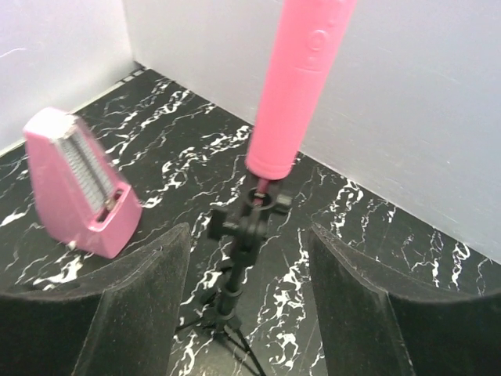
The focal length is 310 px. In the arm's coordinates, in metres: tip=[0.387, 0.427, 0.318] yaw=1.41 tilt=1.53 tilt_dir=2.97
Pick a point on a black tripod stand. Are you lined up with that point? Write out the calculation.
Black tripod stand: at (220, 299)
Where the gripper would land if it went straight down: (215, 352)
Error right in the picture ≈ -0.004 m
Error up in the picture ≈ 0.022 m
Picture right, in the arm's axes = (cos(yaw), sin(yaw)) = (cos(1.41), sin(1.41)) = (0.160, 0.987)
Picture up, in the arm's axes = (-sin(yaw), cos(yaw)) = (-0.987, 0.160)
Move = error right × picture right + error up × picture up = -0.004 × (0.160, 0.987) + 0.022 × (-0.987, 0.160) = (-0.022, 0.000) m
Target = tip + move = (0.387, 0.427) + (-0.022, 0.000) = (0.365, 0.427) m
Length of the move = √((-0.022)² + 0.000²) = 0.022 m
Lined up (within 0.02 m)? 0.022 ≥ 0.02, so no
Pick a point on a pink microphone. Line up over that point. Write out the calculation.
Pink microphone: at (311, 27)
Where the gripper would land if it went straight down: (215, 352)
Error right in the picture ≈ 0.021 m
Error up in the picture ≈ 0.072 m
Picture right, in the arm's axes = (cos(yaw), sin(yaw)) = (cos(1.41), sin(1.41)) = (0.160, 0.987)
Picture up, in the arm's axes = (-sin(yaw), cos(yaw)) = (-0.987, 0.160)
Move = error right × picture right + error up × picture up = 0.021 × (0.160, 0.987) + 0.072 × (-0.987, 0.160) = (-0.068, 0.032) m
Target = tip + move = (0.387, 0.427) + (-0.068, 0.032) = (0.319, 0.459) m
Length of the move = √((-0.068)² + 0.032²) = 0.075 m
Lined up already (within 0.02 m)? 0.075 ≥ 0.02, so no
